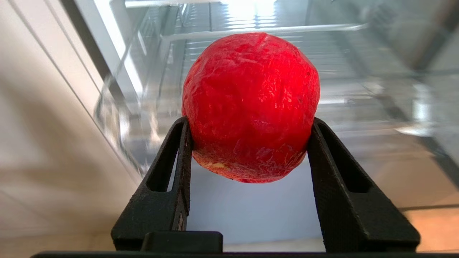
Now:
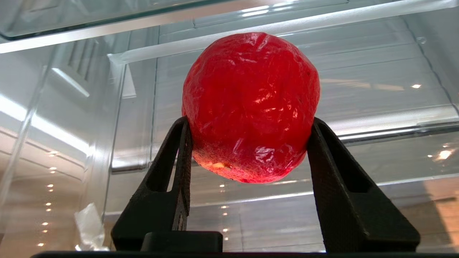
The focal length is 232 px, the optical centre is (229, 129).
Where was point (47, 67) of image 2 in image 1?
[133, 28]
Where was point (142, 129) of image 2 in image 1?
[178, 79]
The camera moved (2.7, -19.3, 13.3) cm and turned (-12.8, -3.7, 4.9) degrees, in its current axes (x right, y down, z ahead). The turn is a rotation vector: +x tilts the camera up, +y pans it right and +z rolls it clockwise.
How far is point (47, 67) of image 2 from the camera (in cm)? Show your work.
Match in image 1: (133, 28)
Lens distortion: small
Corrected for the turn = (133, 28) rotated by (12.8, 3.7, -4.9) degrees = (128, -28)
Disparity in y = -28 - 67 = -95 px
Pixels from centre = -28 - 129 = -157 px
Depth = (focal length * move down - pixels from centre * move ahead) / disparity = (232 * (-19.3) - (-157) * 13.3) / (-95) = (-4477.6 - (-2088.1)) / (-95) = -2389.5 / (-95) = 25.2 cm
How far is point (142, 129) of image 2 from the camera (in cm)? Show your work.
Match in image 1: (178, 79)
Lens distortion: small
Corrected for the turn = (178, 79) rotated by (12.8, 3.7, -4.9) degrees = (184, 27)
Disparity in y = 27 - 129 = -102 px
Pixels from centre = 27 - 129 = -102 px
Depth = (focal length * move down - pixels from centre * move ahead) / disparity = (232 * (-19.3) - (-102) * 13.3) / (-102) = (-4477.6 - (-1356.6)) / (-102) = -3121 / (-102) = 30.6 cm
